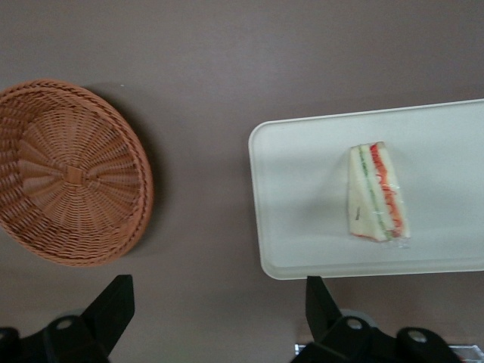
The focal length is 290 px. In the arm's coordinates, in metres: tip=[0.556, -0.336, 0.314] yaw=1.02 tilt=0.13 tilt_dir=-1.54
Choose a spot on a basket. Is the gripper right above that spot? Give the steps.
Basket: at (76, 181)
Where the gripper would land: (256, 172)
Offset right in the image ≈ -0.299 m
Offset up in the image ≈ -0.014 m
Image right, in the arm's axes = (cos(yaw), sin(yaw)) = (cos(1.02), sin(1.02)) = (0.523, 0.852)
Image up, in the arm's axes = (-sin(yaw), cos(yaw)) = (-0.852, 0.523)
Move = offset right × image right + offset up × image up = -0.299 × (0.523, 0.852) + (-0.014) × (-0.852, 0.523) = (-0.144, -0.262) m
Goal = tip + move = (0.556, -0.336) + (-0.144, -0.262) = (0.412, -0.598) m
Distance to move = √((-0.144)² + (-0.262)²) = 0.299 m
Lined up (within 0.02 m)? 0.299 ≥ 0.02, so no
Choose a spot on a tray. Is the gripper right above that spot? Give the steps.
Tray: at (434, 141)
Where the gripper would land: (256, 172)
Offset right in the image ≈ 0.258 m
Offset up in the image ≈ 0.047 m
Image right, in the arm's axes = (cos(yaw), sin(yaw)) = (cos(1.02), sin(1.02)) = (0.523, 0.852)
Image up, in the arm's axes = (-sin(yaw), cos(yaw)) = (-0.852, 0.523)
Move = offset right × image right + offset up × image up = 0.258 × (0.523, 0.852) + 0.047 × (-0.852, 0.523) = (0.095, 0.244) m
Goal = tip + move = (0.556, -0.336) + (0.095, 0.244) = (0.651, -0.092) m
Distance to move = √(0.095² + 0.244²) = 0.262 m
Lined up (within 0.02 m)? 0.262 ≥ 0.02, so no
